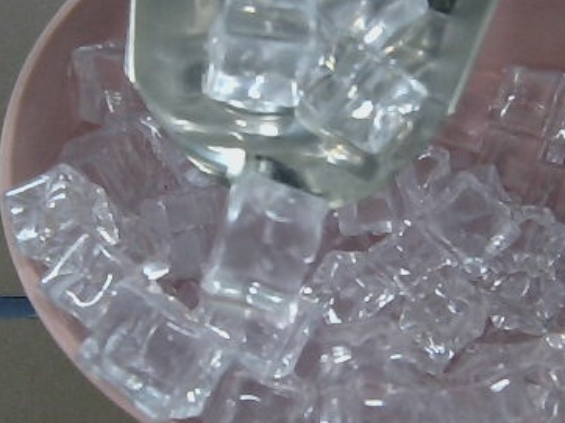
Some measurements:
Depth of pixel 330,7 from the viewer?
approx. 18.0 cm
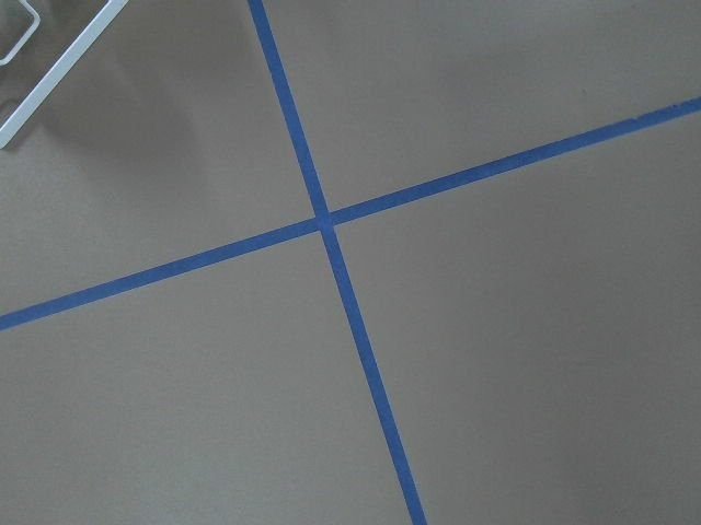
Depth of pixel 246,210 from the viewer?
approx. 36.1 cm
